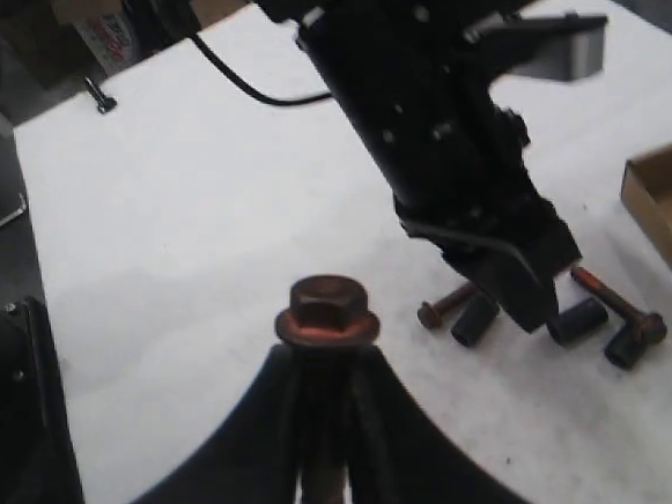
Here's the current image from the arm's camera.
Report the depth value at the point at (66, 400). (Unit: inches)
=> Roughly 17.5 inches
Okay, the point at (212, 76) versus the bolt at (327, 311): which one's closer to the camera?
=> The bolt at (327, 311)
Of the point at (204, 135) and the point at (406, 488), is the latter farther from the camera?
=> No
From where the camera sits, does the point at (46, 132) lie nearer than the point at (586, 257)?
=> No
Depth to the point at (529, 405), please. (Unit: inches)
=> Roughly 14.1 inches
